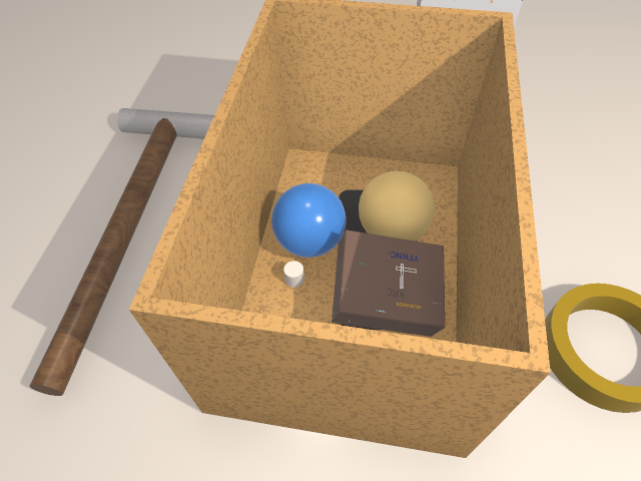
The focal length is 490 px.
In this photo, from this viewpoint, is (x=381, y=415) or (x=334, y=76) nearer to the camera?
(x=381, y=415)

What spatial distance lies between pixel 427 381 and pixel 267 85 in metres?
0.282

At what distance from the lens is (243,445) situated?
1.199ft

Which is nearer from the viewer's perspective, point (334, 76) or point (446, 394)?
point (446, 394)

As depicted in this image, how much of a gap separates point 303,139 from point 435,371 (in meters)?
0.345

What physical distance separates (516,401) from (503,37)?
0.882ft

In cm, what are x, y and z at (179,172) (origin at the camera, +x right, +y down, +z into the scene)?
(-15.1, -7.3, 52.9)

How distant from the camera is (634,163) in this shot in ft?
1.726

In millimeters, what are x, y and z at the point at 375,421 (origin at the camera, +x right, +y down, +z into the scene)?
(36, 119, 323)

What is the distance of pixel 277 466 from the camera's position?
35.7 centimetres

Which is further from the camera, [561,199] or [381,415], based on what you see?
[561,199]

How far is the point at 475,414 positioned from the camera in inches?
11.01

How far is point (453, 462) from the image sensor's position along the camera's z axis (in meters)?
0.356

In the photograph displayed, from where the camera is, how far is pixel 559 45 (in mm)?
654

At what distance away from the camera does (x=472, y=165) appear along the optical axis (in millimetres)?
437

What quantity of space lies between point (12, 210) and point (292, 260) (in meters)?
0.296

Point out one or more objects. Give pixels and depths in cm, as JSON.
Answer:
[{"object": "hammer", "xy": [114, 241], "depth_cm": 44.8}, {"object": "box", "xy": [390, 284], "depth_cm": 38.5}, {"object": "cap", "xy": [293, 274], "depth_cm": 42.8}, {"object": "ball", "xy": [308, 219], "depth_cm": 40.9}]

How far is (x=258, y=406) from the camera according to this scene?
340 mm
